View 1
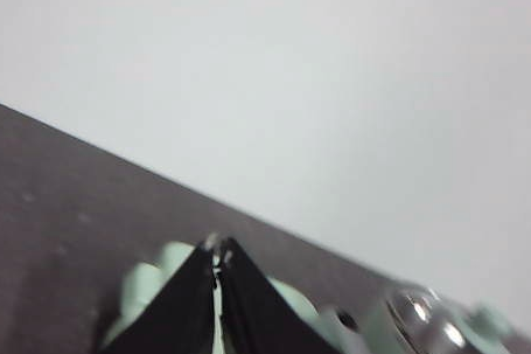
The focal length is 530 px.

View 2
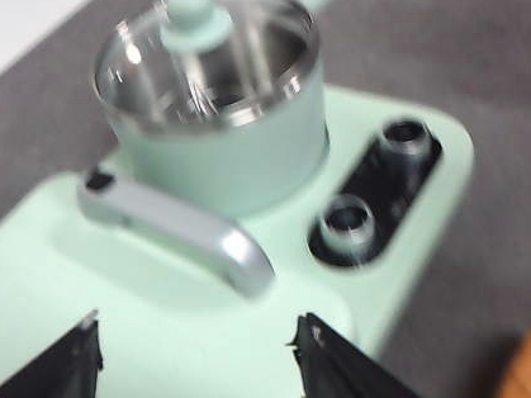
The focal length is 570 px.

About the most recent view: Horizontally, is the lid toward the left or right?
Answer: left
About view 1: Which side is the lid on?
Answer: right
